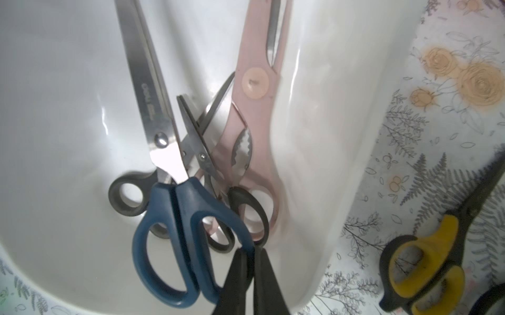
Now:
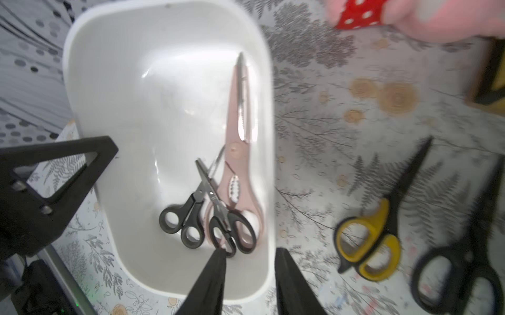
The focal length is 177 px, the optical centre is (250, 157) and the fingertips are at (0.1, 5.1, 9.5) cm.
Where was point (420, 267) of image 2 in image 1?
[480, 307]
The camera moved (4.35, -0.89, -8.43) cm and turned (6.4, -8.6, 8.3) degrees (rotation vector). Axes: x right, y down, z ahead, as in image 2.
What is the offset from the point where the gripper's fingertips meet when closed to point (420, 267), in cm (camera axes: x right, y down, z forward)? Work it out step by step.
In image 1: (480, 307)
Lens distortion: small
With the camera's turn undone = (480, 307) rotated by (-6.4, 8.6, -8.3) degrees = (642, 344)
Parallax in x = 642 - 420 = 222 px
Pixels from centre = 642 - 250 = 392 px
Depth = (focal length · move right - pixels from centre · move ahead) / parallax = (177 · 4.35 - 392 · (-8.43)) / 222 = (769.95 - (-3304.56)) / 222 = 4074.51 / 222 = 18.4 cm
Right of the camera ≈ 17.8 cm
Down from the camera ≈ 10.7 cm
From the fingertips = (right, down, depth) - fingertips = (17.8, 10.7, 18.4) - (0.1, 5.1, 9.5) = (17.7, 5.6, 8.9) cm
Would closing now pinch that exact spot? no
